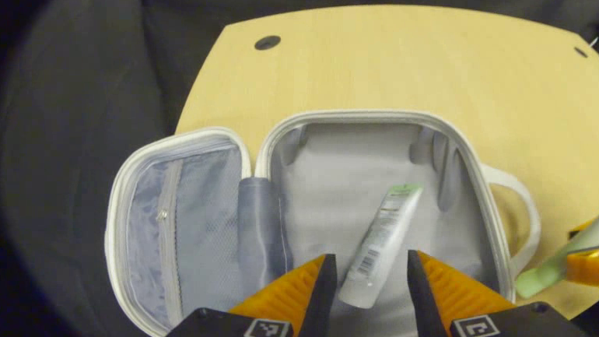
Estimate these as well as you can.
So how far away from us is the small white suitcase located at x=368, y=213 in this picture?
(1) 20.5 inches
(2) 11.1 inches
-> 2
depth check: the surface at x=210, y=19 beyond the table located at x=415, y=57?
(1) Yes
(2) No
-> 1
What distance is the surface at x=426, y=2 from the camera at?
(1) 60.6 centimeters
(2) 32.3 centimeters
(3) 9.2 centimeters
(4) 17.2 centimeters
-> 1
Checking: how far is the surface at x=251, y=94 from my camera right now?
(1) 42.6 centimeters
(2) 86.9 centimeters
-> 1
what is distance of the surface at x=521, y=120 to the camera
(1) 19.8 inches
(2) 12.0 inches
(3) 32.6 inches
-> 2
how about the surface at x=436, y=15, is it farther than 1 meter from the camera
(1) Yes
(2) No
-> 2
